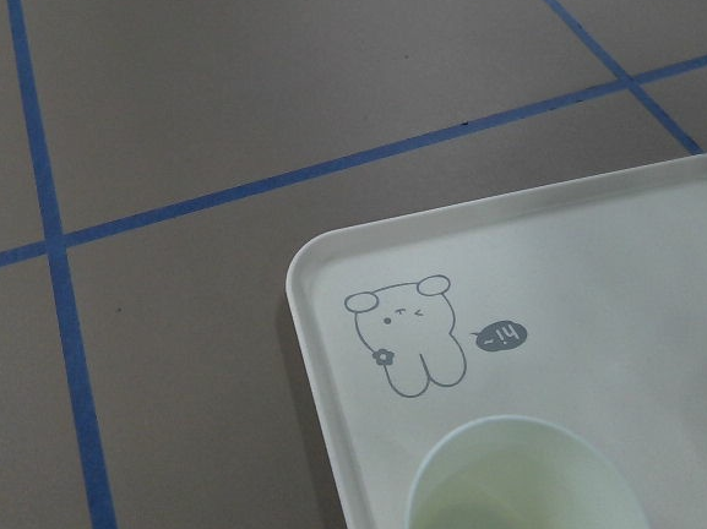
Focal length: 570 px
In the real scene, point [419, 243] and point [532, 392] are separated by 10.2 centimeters, point to point.
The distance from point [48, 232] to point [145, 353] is 10.0 centimeters.
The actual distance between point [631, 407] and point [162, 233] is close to 26.8 centimeters.
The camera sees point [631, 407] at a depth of 28.4 centimeters.
